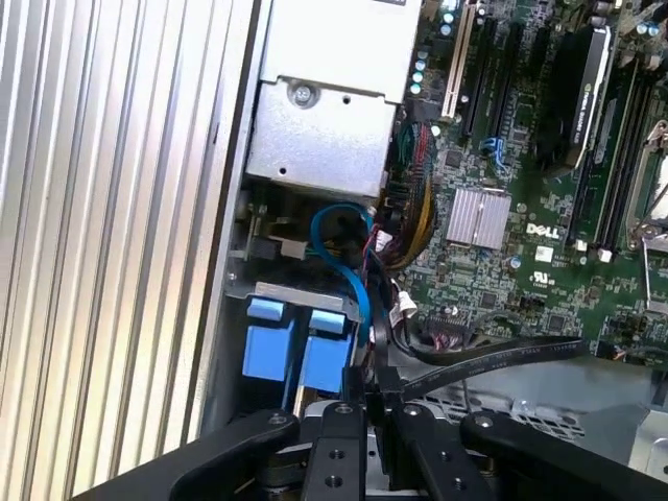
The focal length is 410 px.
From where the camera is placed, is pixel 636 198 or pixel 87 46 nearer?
pixel 636 198

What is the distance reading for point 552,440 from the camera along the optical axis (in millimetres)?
98

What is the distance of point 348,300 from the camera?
22.7 centimetres

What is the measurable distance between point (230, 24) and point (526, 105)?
0.255m

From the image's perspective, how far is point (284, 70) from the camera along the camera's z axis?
0.185m

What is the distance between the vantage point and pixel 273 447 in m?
0.104

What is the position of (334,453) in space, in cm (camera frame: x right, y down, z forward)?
(0.0, 4.5, 9.3)

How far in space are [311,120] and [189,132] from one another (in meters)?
0.211

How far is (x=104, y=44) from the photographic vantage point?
0.355m

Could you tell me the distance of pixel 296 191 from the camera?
0.771 feet

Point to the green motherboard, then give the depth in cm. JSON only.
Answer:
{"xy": [522, 209], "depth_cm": 32.5}

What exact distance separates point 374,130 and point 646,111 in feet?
0.847

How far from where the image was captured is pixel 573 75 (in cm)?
26.2

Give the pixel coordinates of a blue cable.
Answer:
[361, 294]

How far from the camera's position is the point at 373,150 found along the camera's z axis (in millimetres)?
188

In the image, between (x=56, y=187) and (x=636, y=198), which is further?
(x=56, y=187)

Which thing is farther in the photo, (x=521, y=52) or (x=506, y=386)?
(x=506, y=386)

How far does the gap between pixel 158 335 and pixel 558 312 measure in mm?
346

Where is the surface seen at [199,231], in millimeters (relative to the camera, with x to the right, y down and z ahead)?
(-119, -21, 364)
